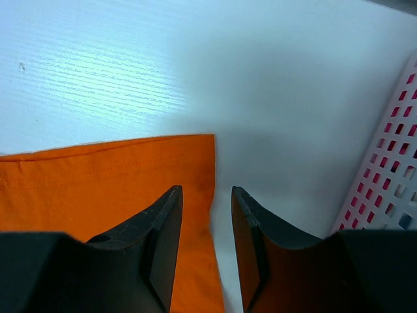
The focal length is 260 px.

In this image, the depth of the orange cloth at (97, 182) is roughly 17.8 cm.
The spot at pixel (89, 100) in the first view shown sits 16.8 cm from the camera.
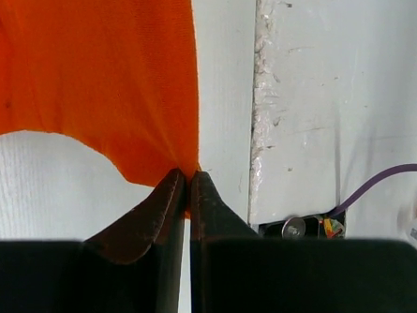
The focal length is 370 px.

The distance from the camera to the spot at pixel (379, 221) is 44.2 cm.
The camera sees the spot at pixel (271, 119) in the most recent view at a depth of 34.9 cm.
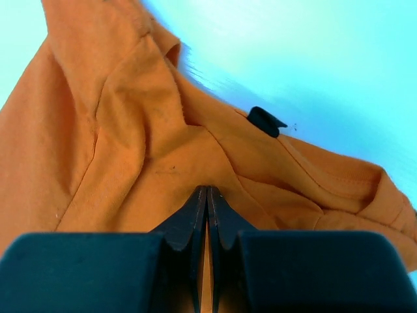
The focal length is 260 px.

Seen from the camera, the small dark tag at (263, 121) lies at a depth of 13.3 cm.
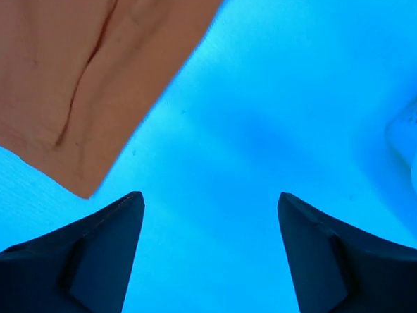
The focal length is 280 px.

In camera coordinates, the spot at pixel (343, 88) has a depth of 27.9 cm.
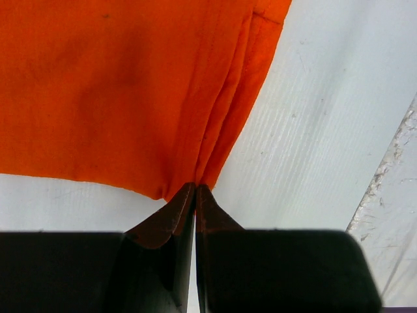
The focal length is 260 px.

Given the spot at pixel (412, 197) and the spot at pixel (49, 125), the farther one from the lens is the spot at pixel (412, 197).
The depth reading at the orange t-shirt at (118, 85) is 14.4 cm.
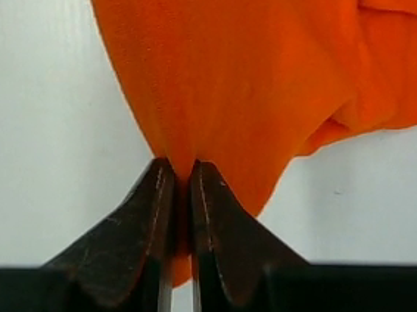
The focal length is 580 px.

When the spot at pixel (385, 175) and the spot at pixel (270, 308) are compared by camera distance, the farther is the spot at pixel (385, 175).
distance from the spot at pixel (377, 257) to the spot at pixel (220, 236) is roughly 25.9 cm
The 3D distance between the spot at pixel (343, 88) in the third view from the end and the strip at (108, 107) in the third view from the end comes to 23.6 cm.
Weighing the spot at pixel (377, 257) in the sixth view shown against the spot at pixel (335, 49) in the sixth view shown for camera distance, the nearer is the spot at pixel (335, 49) in the sixth view shown.
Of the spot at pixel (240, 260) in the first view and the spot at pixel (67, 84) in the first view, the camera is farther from the spot at pixel (67, 84) in the first view.
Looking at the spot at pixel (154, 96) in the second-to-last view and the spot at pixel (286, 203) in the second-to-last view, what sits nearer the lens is the spot at pixel (154, 96) in the second-to-last view.
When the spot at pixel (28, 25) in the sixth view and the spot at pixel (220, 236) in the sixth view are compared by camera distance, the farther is the spot at pixel (28, 25) in the sixth view.
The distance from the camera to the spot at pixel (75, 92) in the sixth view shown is 32.5 cm.
